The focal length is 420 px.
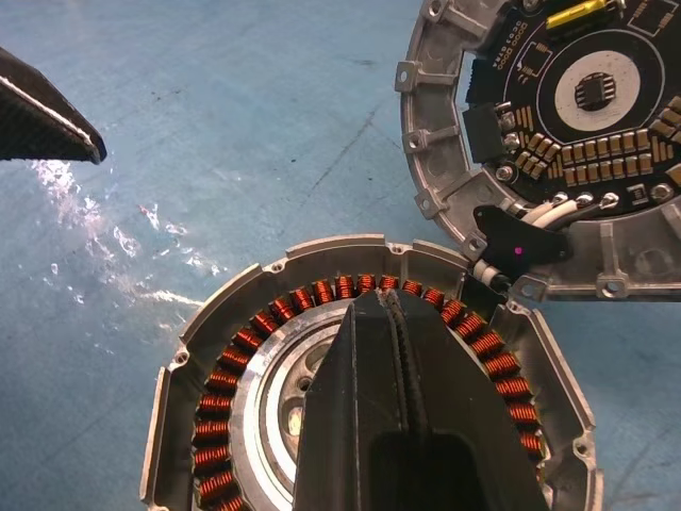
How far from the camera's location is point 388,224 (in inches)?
6.46

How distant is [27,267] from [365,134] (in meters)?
0.15

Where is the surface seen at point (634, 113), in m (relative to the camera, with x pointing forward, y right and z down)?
(0.084, 0.060, -0.029)

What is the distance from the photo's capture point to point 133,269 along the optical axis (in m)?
0.16

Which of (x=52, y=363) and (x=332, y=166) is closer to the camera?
(x=52, y=363)

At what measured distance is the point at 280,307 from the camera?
4.46 inches

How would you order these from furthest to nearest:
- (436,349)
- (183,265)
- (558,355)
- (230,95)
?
(230,95) → (183,265) → (558,355) → (436,349)

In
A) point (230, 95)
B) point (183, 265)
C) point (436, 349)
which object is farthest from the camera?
point (230, 95)

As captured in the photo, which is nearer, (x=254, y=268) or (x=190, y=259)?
(x=254, y=268)

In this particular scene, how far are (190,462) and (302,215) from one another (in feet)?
0.34

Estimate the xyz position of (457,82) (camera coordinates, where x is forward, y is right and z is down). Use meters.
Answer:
(0.102, 0.030, -0.043)

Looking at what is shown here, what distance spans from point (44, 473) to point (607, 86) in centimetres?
17.1

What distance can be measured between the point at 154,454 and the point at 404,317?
5.9 cm

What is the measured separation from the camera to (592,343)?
5.29 inches

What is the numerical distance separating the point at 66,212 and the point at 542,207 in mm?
187

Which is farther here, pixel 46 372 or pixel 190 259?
pixel 190 259

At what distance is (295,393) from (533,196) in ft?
0.24

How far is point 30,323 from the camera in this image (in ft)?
0.49

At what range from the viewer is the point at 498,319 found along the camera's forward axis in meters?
0.11

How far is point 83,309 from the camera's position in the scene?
151 mm

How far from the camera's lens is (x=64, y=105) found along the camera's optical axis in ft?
0.27

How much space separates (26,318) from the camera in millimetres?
149

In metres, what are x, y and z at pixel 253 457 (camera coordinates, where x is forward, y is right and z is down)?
(0.091, -0.018, 0.044)
